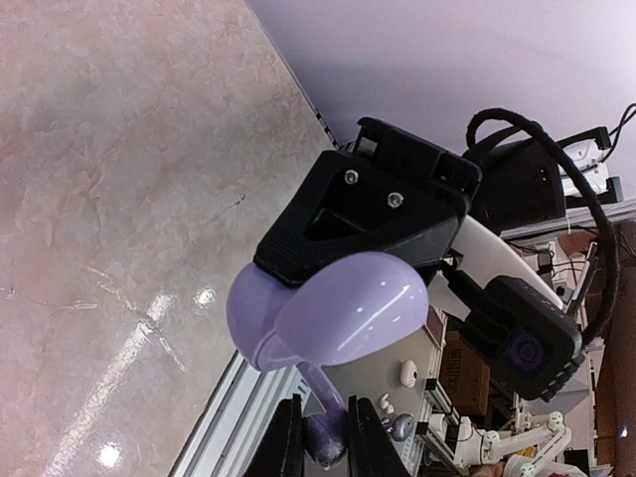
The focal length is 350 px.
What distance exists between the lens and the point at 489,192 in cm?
19.9

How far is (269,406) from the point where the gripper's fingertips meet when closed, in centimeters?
30.6

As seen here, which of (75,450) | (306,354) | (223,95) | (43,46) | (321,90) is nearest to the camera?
(306,354)

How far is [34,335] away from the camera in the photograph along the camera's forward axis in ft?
0.62

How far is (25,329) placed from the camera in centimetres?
18.3

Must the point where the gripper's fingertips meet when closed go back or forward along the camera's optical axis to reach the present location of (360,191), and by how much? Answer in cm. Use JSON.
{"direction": "forward", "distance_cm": 4.4}

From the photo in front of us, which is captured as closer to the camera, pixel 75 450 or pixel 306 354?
pixel 306 354

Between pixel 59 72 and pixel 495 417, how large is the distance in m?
3.79

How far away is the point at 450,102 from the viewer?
546 mm

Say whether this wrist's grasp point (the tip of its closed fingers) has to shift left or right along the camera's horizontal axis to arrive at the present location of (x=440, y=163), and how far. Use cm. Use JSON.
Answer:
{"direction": "right", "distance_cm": 5.1}

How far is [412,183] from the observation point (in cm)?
14.5

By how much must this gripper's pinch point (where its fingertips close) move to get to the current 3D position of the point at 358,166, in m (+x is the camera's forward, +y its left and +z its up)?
(0.047, -0.015, 0.080)

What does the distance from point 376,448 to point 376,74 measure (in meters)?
0.60

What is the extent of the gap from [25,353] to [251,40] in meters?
0.48

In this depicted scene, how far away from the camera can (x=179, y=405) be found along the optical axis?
0.903 feet

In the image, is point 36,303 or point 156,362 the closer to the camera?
point 36,303

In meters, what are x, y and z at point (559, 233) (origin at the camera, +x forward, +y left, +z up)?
(0.597, -0.488, 0.012)

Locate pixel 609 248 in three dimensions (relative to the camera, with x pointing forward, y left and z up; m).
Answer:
(0.113, -0.123, -0.004)

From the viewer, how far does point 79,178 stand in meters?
0.24

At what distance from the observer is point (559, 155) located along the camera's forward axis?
0.13 m

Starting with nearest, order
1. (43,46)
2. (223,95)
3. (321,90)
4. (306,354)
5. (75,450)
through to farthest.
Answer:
(306,354) → (75,450) → (43,46) → (223,95) → (321,90)

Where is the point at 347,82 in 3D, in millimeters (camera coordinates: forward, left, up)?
(584, -50, 278)

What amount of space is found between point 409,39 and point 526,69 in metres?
0.20

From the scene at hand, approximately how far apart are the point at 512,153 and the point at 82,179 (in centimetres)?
31.7

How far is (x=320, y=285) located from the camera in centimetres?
7.6

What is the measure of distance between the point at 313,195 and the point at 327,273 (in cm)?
5.2

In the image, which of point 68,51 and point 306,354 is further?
point 68,51
